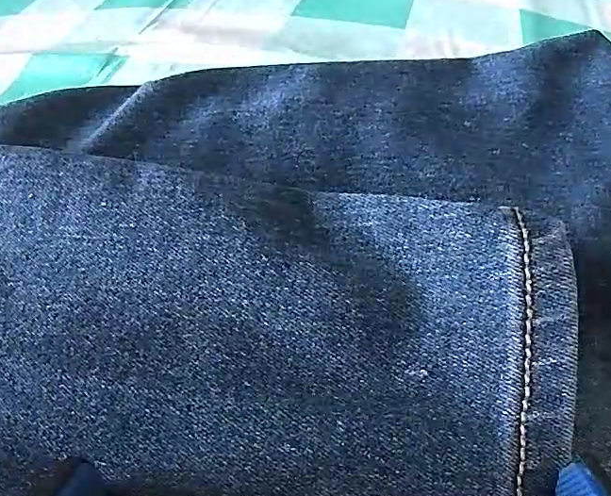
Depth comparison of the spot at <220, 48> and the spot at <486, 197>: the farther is the spot at <220, 48>.
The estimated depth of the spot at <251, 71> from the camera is 19 cm.
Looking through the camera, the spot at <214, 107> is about 18 cm away.
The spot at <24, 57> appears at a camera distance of 25 cm.
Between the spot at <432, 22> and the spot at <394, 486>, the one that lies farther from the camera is the spot at <432, 22>.
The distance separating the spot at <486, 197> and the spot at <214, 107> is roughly 9 cm.
